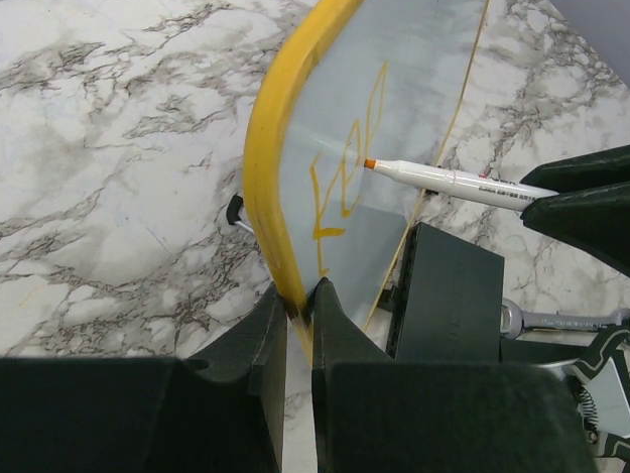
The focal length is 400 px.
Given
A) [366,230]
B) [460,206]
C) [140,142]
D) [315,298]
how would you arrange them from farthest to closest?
[460,206]
[140,142]
[366,230]
[315,298]

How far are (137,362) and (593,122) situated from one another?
0.705 metres

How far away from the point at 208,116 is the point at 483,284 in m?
0.304

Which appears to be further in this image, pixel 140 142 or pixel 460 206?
pixel 460 206

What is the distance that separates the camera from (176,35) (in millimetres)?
389

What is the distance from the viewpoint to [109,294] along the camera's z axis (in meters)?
0.292

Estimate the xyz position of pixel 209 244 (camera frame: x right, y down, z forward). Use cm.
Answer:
(-8.8, 0.7, 32.9)

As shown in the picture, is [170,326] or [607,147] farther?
[607,147]

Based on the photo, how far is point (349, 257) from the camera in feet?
0.578

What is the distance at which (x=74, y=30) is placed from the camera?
356 mm

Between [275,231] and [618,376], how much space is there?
41.9 cm

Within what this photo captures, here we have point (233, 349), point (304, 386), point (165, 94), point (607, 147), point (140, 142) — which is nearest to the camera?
point (304, 386)

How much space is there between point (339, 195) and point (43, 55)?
0.350 metres

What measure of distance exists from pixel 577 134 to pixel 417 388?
0.647m

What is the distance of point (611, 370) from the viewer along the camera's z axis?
0.355m

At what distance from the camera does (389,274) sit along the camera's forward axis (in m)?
0.363

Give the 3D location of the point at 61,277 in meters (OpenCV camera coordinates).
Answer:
(-0.183, 0.030, 0.286)

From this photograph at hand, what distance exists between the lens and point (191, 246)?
1.061 ft

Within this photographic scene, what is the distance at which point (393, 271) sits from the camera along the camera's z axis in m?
0.367

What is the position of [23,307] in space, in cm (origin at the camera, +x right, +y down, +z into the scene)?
(-20.2, 4.9, 27.3)

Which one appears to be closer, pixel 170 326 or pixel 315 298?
pixel 315 298

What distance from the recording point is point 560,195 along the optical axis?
0.464 feet

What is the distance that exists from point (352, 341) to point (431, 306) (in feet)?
0.910
